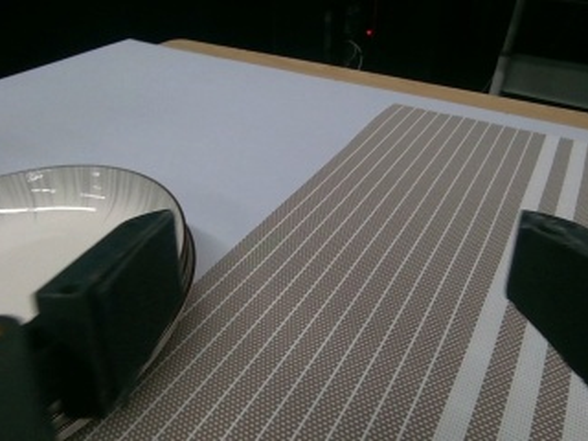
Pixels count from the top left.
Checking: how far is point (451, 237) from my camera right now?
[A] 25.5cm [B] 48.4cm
A
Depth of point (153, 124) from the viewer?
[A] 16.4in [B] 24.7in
A
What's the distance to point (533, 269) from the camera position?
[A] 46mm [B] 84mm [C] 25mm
B
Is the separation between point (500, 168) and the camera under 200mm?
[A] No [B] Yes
A
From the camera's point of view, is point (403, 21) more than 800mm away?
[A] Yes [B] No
A
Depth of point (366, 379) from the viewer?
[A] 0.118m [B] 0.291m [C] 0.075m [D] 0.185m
D
